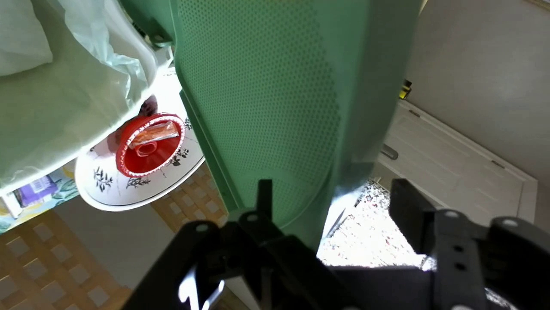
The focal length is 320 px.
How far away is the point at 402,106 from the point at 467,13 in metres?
0.906

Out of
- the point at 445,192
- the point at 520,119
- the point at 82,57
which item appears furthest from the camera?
the point at 520,119

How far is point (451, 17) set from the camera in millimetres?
2463

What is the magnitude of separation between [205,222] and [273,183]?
0.270 feet

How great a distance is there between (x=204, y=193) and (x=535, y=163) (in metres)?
2.830

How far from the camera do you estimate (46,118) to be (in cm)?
27.2

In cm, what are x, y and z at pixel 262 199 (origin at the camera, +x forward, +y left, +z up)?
(13.9, 0.7, -1.8)

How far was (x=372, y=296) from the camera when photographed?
8.4cm

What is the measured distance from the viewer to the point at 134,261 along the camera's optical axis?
3.025 ft

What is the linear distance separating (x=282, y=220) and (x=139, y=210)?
908 millimetres

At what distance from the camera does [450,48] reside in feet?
8.492

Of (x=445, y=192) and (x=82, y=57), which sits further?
(x=445, y=192)

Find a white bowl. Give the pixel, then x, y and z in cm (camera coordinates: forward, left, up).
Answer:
(108, 190), at (60.0, 32.2, -6.2)

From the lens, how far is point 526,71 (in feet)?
7.668

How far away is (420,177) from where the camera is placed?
92.97 inches

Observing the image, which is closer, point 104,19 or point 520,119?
point 104,19

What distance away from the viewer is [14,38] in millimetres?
260

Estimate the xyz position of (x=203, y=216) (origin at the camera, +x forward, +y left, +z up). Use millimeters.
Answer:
(1046, 244, -196)

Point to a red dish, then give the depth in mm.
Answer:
(145, 161), 624 mm
